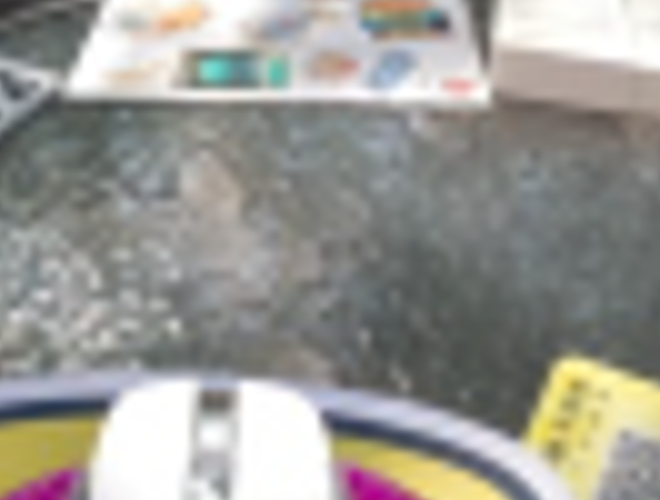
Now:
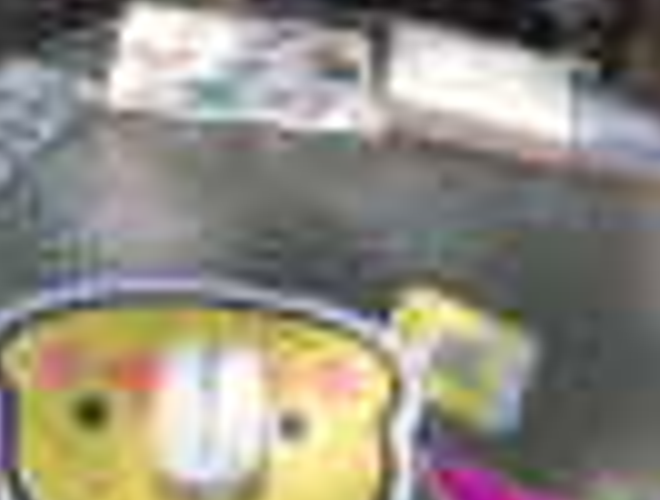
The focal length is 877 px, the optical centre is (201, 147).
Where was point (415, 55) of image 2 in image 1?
out of view
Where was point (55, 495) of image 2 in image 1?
out of view
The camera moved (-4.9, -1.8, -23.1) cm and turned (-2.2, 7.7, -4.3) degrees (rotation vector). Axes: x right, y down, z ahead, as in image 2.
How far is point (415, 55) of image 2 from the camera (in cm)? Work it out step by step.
Same point in image 1: out of view, so can't triangulate
Depth by eye: about 69.2 cm
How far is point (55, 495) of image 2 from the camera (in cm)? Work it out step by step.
Same point in image 1: out of view, so can't triangulate
Depth by eye: about 39.8 cm
